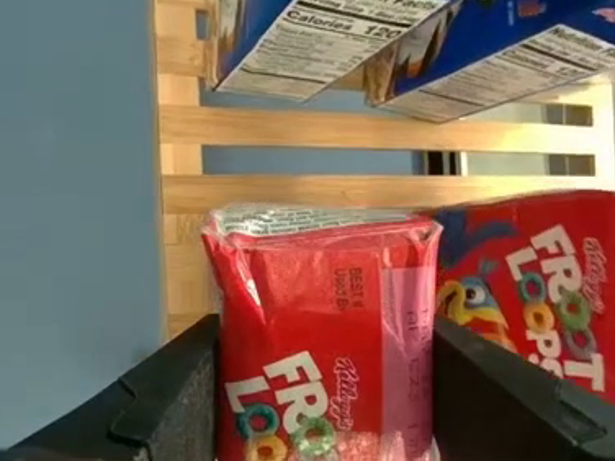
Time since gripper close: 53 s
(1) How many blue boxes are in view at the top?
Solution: two
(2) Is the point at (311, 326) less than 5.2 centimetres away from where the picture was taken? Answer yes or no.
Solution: no
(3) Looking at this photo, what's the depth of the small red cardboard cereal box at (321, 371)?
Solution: 8.7 centimetres
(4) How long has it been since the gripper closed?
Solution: 53 s
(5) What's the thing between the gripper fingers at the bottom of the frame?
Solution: a red cereal package
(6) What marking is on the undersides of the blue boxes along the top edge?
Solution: They have black-on-white nutrition facts labels printed on them.
